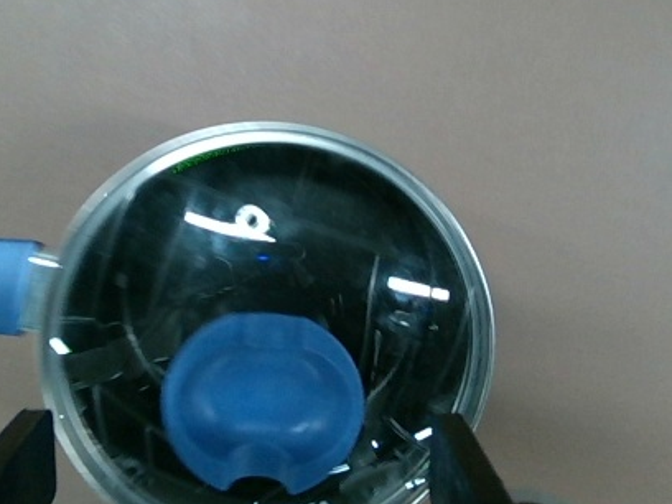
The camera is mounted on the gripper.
How much further along its pointing direction must the tool tip go to reach the level of the blue knob? Report lengths in cm.
=> around 2.1 cm
How much do the fingers need to go left or right to get in line with the blue knob? Report lengths in cm.
=> right 0.3 cm
